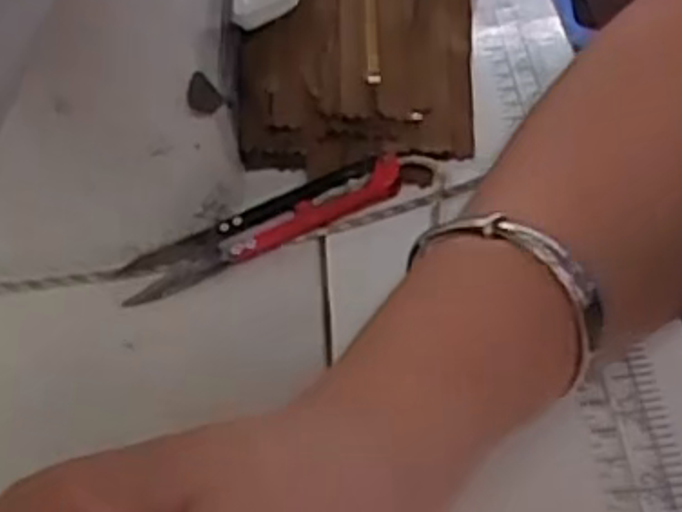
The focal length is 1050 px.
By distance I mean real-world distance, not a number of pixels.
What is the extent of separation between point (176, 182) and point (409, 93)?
0.328 ft

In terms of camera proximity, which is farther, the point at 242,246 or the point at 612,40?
the point at 242,246

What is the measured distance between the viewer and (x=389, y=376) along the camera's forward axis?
0.813 ft

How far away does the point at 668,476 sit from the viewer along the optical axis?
0.29 meters

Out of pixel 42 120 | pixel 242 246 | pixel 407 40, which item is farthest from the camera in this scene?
pixel 407 40

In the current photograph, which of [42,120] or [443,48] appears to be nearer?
[42,120]

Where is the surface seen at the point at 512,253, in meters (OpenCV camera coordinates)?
(0.044, -0.001, 0.270)

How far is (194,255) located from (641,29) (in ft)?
0.56

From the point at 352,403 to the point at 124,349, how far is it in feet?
0.44

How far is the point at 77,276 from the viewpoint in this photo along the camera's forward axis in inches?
14.87

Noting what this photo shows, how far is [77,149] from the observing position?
1.136 feet

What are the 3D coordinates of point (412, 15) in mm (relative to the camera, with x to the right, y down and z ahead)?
(31, -104, 447)

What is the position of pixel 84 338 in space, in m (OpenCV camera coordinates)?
(-0.085, 0.027, 0.356)

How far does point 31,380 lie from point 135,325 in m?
0.04

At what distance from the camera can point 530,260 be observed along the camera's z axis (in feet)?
0.88

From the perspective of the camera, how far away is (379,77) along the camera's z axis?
0.41 metres

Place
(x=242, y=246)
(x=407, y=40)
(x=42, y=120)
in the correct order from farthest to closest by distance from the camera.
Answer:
1. (x=407, y=40)
2. (x=242, y=246)
3. (x=42, y=120)

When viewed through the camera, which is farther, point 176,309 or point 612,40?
point 176,309

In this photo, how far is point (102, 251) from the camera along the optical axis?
1.227 feet

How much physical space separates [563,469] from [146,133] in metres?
0.17

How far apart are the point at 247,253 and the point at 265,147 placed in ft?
0.16

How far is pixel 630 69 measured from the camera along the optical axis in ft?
1.01

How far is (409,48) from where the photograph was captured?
16.88 inches
